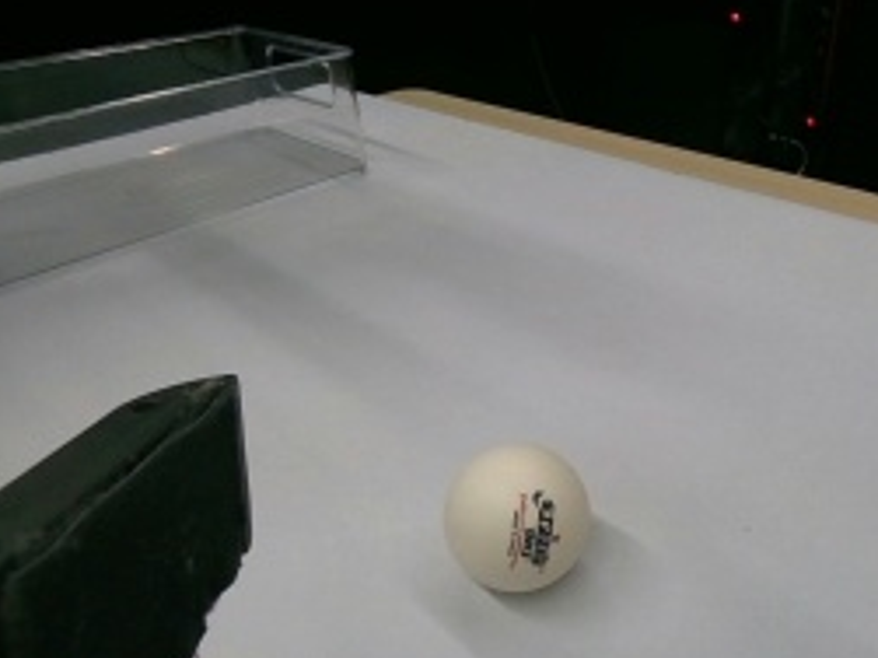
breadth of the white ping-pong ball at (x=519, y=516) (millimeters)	38
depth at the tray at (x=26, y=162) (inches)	14.1
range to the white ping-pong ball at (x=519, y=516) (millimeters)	192
